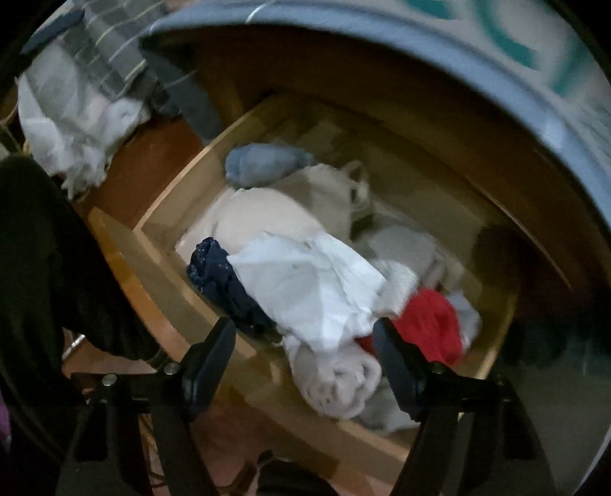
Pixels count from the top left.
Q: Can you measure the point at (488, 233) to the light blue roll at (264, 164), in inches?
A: 12.0 in.
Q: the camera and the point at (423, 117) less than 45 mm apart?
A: Nope.
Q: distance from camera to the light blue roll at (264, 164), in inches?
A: 9.6 in.
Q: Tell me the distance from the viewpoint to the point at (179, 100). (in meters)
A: 0.198 m.
